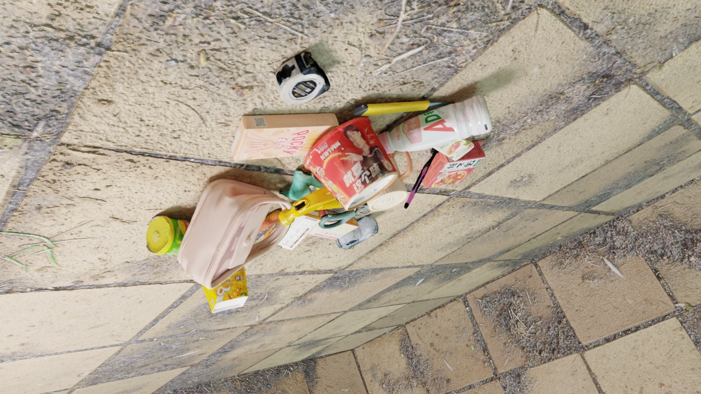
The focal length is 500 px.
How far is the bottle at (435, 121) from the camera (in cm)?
89.5
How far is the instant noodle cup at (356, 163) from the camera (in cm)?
84.5
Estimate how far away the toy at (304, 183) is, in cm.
96.0
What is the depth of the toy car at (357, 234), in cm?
128.6
